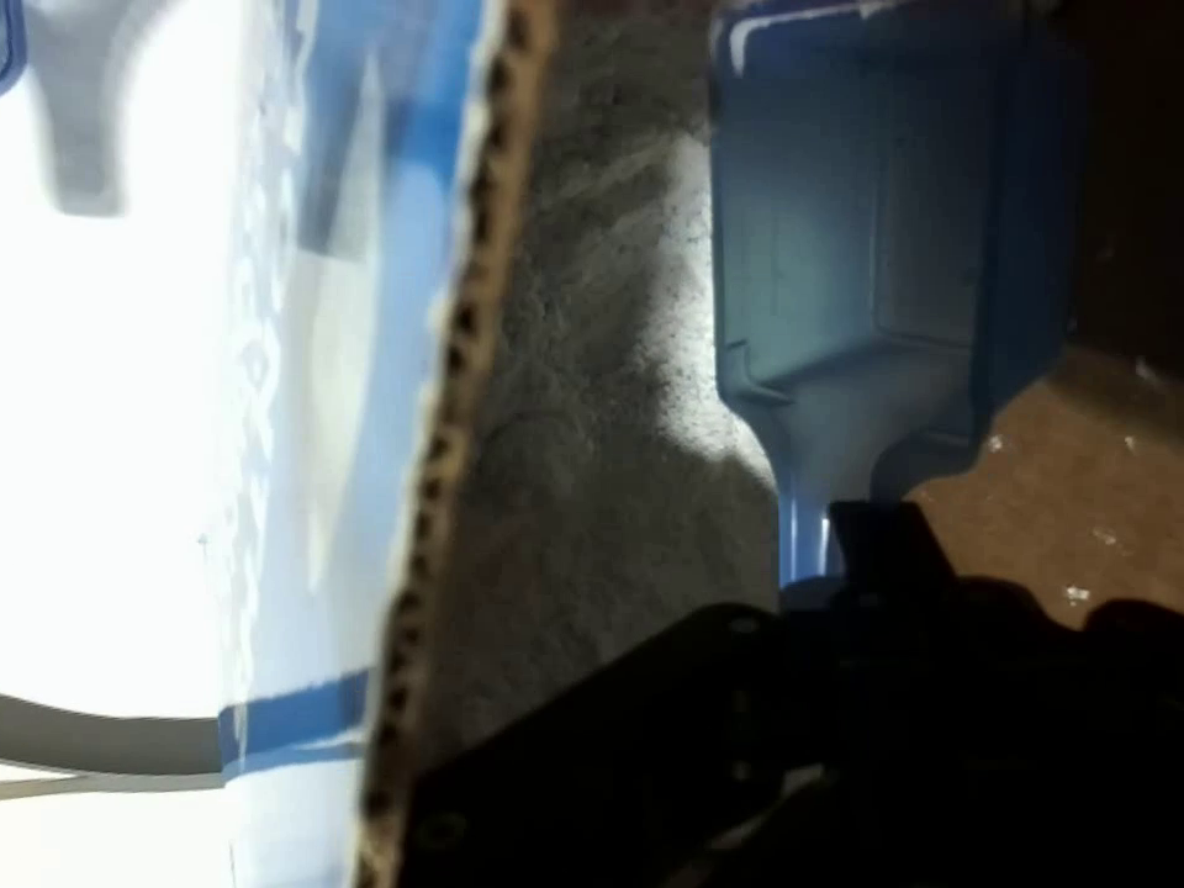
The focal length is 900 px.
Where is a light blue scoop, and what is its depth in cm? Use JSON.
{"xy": [835, 284], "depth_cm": 16.1}
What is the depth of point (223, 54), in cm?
24.1
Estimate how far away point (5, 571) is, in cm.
27.1
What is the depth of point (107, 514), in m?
0.277
